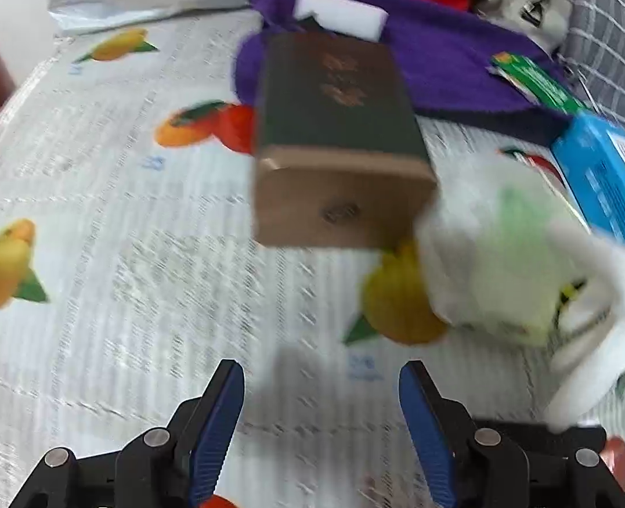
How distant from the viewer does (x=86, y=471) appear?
0.061 meters

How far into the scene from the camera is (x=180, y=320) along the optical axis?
0.159 meters

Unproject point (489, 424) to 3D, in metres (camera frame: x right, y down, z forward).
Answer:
(0.090, 0.085, 0.150)

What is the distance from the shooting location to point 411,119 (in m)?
0.158

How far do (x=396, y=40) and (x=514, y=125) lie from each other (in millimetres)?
153

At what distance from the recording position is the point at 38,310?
0.149 meters

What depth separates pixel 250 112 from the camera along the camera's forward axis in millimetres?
234

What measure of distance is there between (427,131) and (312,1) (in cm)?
17.1

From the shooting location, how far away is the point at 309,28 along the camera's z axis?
0.276m

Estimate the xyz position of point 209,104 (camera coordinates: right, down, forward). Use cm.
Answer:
(-7.4, -10.9, 23.6)

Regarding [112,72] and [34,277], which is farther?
[112,72]

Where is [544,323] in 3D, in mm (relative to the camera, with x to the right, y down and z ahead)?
(119, 34, 153)

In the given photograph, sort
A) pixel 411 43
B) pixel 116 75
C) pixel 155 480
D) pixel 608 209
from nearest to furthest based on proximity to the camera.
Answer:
pixel 155 480, pixel 608 209, pixel 116 75, pixel 411 43

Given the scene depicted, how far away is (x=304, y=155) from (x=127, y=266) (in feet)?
0.355

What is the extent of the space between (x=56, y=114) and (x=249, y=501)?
0.305 m

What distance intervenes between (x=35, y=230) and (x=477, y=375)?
0.269 meters

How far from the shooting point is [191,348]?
153 mm

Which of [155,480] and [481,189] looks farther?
[481,189]

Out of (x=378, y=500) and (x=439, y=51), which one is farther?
(x=439, y=51)

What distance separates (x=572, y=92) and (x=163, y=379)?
0.485 meters

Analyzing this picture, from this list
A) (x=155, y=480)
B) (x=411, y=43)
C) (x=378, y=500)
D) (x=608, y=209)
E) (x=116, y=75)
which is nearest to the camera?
(x=155, y=480)

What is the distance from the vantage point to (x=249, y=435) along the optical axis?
138 millimetres

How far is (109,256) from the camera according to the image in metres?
0.171
